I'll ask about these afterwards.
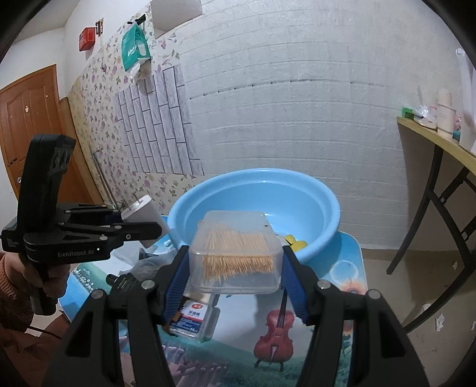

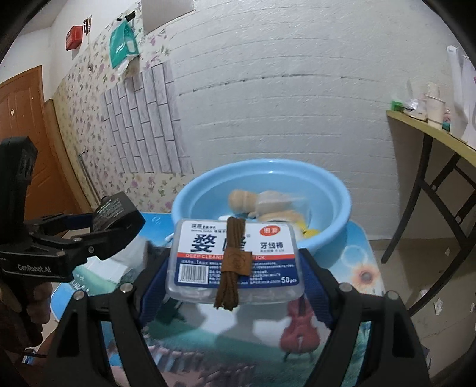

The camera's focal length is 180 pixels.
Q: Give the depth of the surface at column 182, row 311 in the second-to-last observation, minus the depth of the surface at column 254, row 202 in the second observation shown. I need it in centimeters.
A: -14.2cm.
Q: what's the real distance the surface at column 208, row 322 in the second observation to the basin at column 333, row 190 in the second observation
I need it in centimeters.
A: 25.6cm.
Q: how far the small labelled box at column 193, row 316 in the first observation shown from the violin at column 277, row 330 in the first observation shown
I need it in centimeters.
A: 10.3cm.
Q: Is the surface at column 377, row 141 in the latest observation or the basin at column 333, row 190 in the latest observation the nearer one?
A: The basin at column 333, row 190 in the latest observation.
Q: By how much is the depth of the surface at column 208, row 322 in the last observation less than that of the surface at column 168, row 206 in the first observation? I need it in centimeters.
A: 102.3cm.
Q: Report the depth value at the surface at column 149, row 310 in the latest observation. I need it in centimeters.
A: 6.7cm.
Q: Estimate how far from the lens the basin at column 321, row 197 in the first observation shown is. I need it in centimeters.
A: 27.2cm.
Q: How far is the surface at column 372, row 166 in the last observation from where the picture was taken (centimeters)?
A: 59.7cm.
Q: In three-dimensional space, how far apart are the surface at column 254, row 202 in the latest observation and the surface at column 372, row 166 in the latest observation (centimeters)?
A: 61.5cm.
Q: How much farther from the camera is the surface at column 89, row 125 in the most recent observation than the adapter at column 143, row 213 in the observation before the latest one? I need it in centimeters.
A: 78.8cm.
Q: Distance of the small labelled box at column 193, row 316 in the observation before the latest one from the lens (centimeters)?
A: 18.5cm.
